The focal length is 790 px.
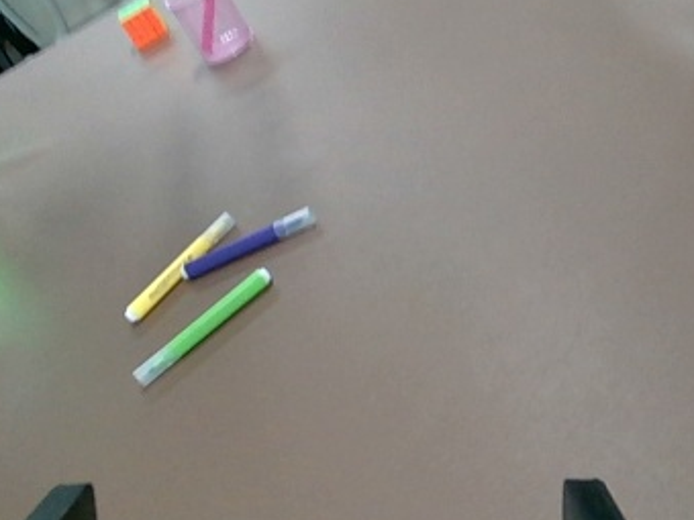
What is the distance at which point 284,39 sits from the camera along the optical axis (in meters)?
1.064

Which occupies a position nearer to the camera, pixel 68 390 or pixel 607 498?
pixel 607 498

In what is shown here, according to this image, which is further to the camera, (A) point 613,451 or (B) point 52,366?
(B) point 52,366

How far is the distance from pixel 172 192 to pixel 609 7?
49.3 centimetres

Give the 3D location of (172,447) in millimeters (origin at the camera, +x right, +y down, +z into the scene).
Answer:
(-122, 131, 568)

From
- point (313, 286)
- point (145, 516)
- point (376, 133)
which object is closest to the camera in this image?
point (145, 516)

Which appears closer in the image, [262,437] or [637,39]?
[262,437]

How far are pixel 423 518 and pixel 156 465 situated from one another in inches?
8.57

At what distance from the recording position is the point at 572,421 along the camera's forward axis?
42.8 centimetres

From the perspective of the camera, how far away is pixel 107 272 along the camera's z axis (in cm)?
80.8

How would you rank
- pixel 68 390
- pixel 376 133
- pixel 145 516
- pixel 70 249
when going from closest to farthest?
pixel 145 516 < pixel 68 390 < pixel 376 133 < pixel 70 249

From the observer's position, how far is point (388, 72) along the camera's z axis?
33.06 inches

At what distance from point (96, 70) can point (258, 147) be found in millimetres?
667

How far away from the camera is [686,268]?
463 mm

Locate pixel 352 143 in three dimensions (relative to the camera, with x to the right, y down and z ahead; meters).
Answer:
(0.005, -0.113, 0.762)

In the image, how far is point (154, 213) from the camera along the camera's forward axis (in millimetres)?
857

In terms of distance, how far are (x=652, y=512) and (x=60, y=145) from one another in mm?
1021

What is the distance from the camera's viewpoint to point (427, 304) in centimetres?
54.9

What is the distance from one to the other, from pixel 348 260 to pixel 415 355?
0.133 metres

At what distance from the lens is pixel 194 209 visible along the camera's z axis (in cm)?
82.0

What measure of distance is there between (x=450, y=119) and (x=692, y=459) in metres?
0.408

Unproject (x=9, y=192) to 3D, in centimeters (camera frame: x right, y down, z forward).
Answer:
(-47.7, -9.7, 113.1)

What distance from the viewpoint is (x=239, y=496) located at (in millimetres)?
505
